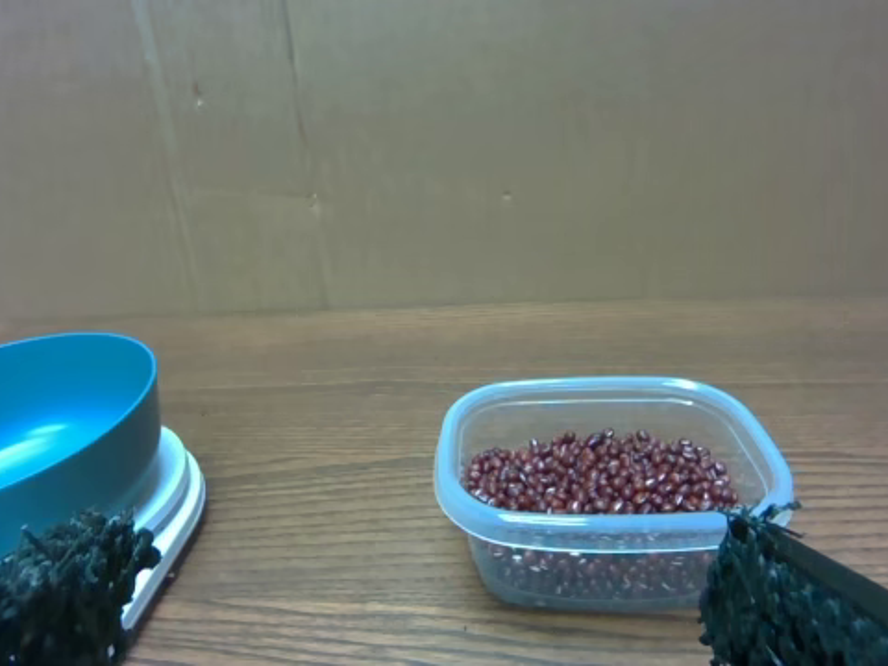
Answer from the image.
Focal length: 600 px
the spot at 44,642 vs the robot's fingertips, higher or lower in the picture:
lower
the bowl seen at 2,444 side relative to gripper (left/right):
left
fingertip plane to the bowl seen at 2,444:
235 millimetres
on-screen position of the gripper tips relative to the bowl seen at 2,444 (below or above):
below
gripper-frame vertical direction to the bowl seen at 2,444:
down
